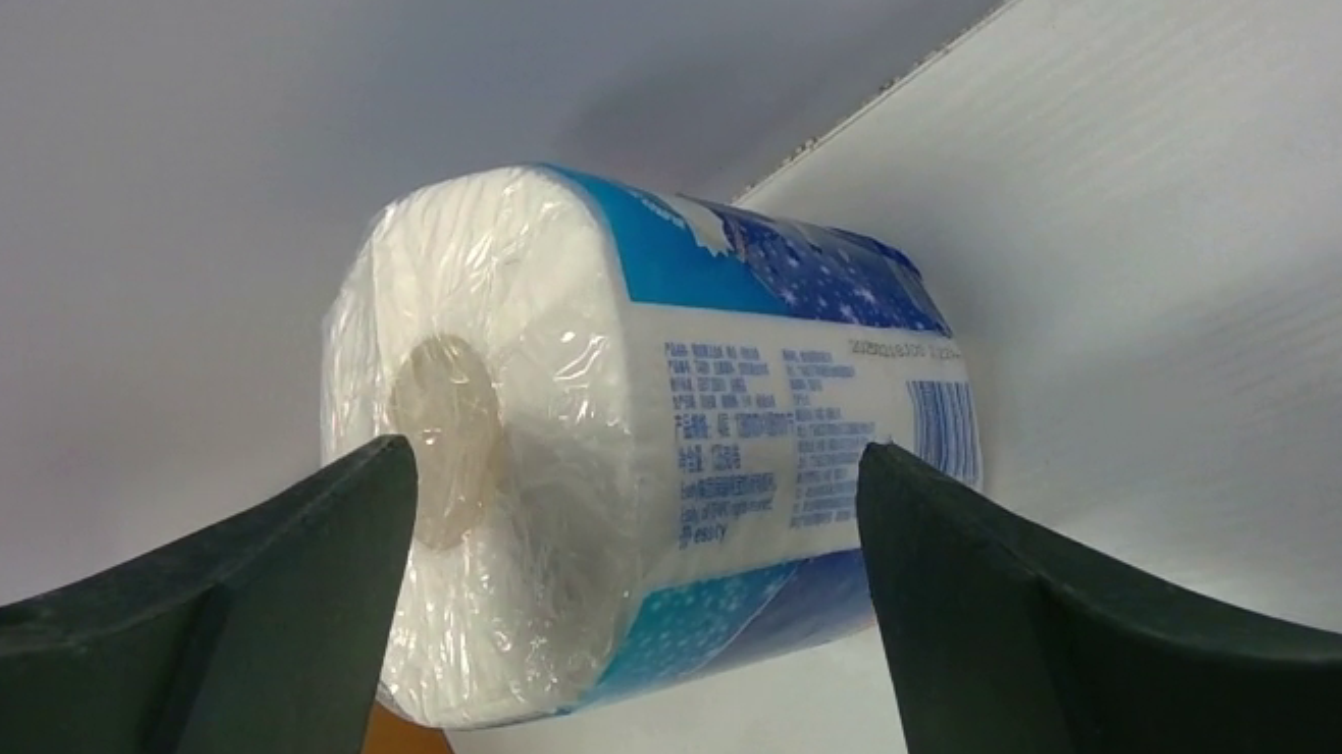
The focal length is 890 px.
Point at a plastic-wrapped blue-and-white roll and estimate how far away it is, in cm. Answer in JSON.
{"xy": [637, 355], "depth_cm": 13.4}
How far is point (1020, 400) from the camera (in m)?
0.20
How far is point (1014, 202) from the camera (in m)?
0.20
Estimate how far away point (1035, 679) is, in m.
0.08
